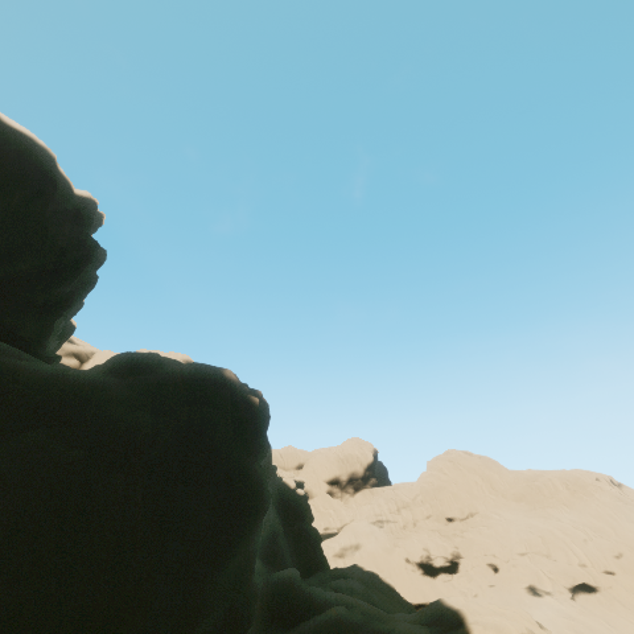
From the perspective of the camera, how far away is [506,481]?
6619 cm

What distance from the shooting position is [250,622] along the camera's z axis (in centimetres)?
1756

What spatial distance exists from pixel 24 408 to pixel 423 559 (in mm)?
55290

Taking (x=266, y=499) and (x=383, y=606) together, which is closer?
(x=266, y=499)

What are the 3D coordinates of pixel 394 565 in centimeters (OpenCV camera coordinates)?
(1086, 3424, 5964)

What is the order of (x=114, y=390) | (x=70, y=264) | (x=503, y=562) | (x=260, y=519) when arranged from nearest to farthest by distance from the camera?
(x=260, y=519)
(x=114, y=390)
(x=70, y=264)
(x=503, y=562)

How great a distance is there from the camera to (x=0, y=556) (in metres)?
13.5

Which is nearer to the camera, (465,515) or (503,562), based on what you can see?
(503,562)

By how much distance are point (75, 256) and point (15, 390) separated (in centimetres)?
1837

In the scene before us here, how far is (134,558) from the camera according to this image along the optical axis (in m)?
14.9

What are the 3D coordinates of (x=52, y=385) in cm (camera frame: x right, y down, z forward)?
(-1240, 315, 2068)

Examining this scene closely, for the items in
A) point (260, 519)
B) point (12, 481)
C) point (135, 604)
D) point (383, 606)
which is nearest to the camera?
point (135, 604)

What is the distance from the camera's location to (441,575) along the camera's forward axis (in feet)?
188

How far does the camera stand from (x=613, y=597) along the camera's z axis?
45.7 meters

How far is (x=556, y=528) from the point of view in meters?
53.1

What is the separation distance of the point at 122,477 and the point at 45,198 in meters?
25.0

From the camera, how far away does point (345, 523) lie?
69094mm

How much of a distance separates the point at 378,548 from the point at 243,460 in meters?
52.1

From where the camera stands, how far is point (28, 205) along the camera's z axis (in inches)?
1218

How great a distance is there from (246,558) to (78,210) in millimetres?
34143

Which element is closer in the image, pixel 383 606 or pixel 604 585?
pixel 383 606

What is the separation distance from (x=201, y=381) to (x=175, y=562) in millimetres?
8919

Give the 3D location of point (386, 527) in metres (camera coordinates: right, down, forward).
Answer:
(10.89, 32.32, 66.34)
